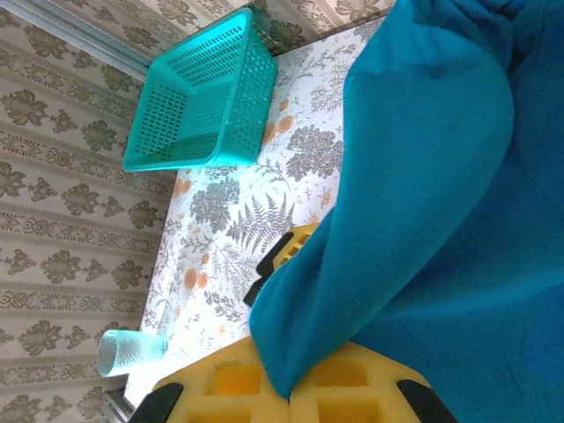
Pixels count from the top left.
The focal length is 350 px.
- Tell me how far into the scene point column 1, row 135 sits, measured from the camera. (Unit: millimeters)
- 613 mm
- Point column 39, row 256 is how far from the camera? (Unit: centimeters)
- 66.3 cm
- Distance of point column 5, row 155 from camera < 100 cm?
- Yes
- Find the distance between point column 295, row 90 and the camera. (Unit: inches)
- 22.5 in
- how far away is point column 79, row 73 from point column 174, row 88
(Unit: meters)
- 0.190 m
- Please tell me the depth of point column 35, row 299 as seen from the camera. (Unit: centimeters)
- 66.1 cm
